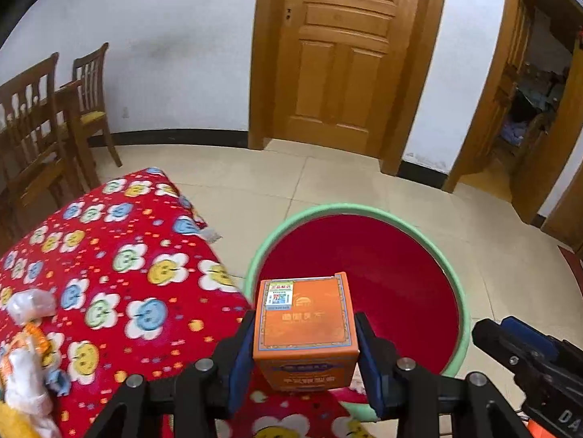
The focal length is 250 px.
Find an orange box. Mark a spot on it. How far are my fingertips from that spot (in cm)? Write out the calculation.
Where the fingertips would meet: pixel (308, 318), depth ≈ 13.1 cm
Orange box: pixel (306, 324), depth ≈ 10.1 cm
Ahead = object depth - fingertip depth = 10.1 - 13.1 = -3.0 cm
Right of the fingertips ≈ -0.1 cm
Down from the fingertips ≈ -0.5 cm
Straight-line distance = √(ahead² + right² + down²) = √((-3.0)² + (-0.1)² + (-0.5)²) = 3.0 cm
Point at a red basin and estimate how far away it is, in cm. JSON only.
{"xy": [393, 277], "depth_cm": 35.2}
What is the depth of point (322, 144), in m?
1.613
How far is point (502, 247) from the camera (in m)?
1.181
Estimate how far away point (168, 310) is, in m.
0.162
